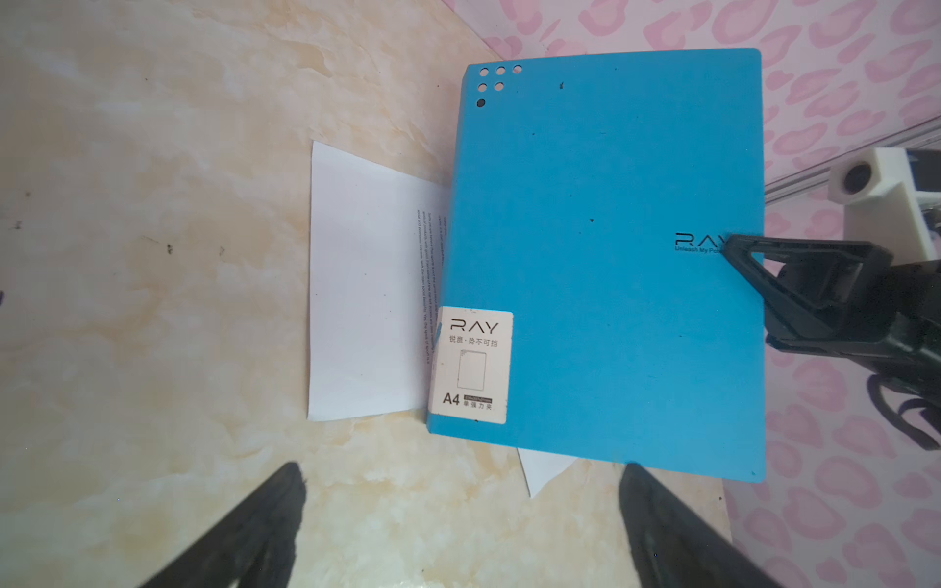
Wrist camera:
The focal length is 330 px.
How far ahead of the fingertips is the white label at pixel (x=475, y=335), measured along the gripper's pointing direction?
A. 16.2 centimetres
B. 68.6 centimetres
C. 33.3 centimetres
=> A. 16.2 centimetres
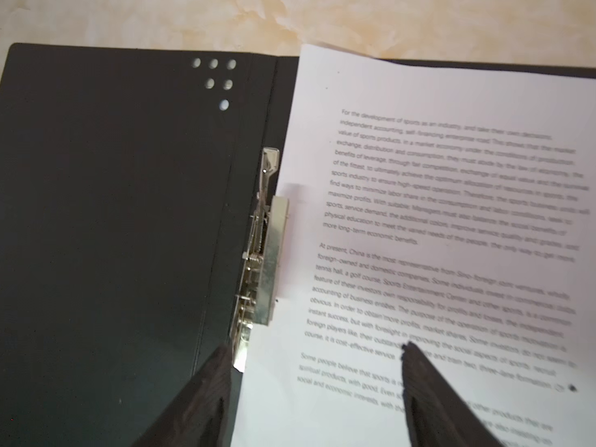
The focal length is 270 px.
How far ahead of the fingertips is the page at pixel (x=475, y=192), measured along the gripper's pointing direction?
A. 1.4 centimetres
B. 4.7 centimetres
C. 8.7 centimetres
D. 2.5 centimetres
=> C. 8.7 centimetres
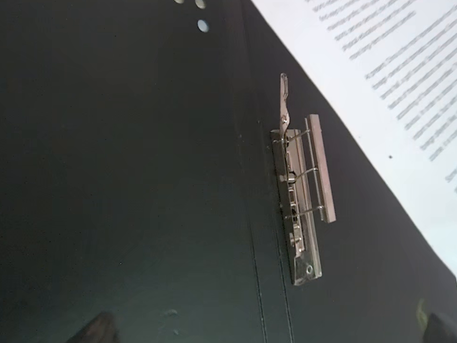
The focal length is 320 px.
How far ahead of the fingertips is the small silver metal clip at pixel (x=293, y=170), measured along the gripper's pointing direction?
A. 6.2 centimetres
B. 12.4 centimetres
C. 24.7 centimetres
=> B. 12.4 centimetres
